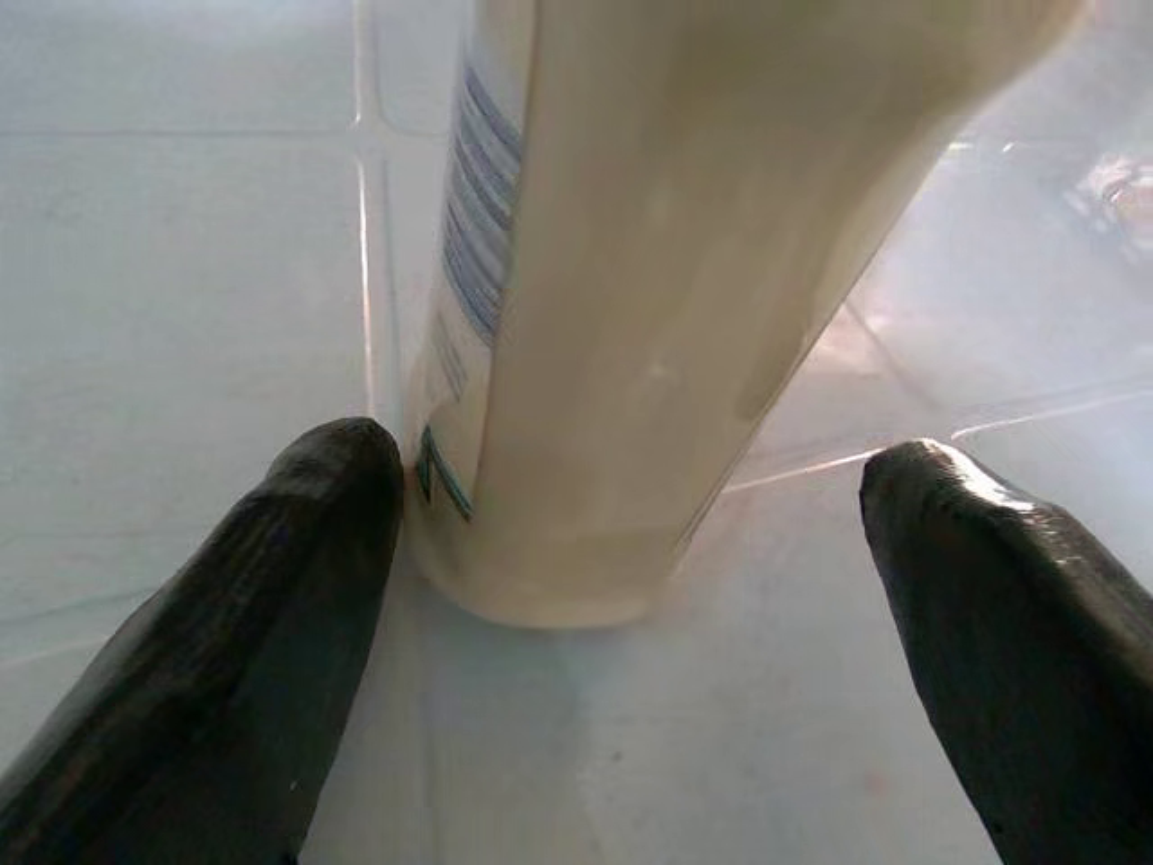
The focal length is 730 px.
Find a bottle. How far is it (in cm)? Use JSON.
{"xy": [674, 233], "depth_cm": 5.6}
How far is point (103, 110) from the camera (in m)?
0.145
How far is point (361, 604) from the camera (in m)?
0.069
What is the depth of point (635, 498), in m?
0.077
